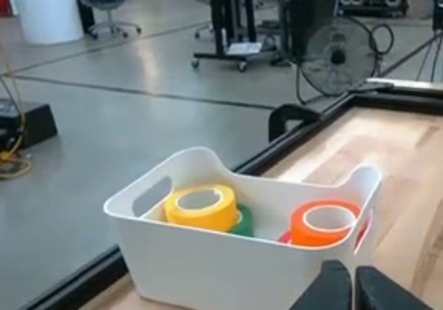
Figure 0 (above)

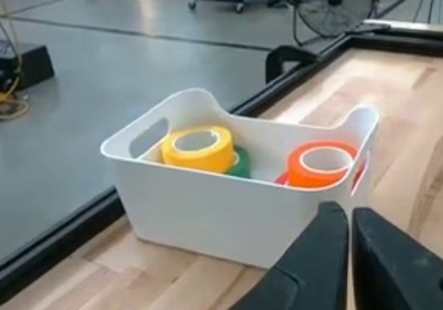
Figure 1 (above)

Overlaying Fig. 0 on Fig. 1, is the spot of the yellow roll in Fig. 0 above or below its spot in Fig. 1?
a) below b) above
a) below
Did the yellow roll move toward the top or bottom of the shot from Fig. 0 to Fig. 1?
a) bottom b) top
b) top
